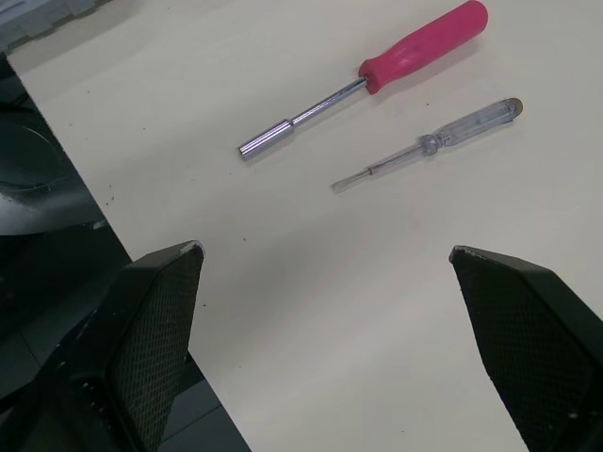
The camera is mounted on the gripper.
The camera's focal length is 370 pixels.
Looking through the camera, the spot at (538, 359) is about 6.8 cm away.
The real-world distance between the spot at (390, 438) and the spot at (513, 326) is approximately 17.2 cm.
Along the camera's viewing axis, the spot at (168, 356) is 7.7 cm out.
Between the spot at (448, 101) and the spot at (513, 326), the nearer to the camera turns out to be the spot at (513, 326).
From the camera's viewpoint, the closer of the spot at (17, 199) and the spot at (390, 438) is the spot at (390, 438).
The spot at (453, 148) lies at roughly 23.2 cm from the camera.
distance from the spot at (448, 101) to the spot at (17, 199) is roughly 30.1 cm
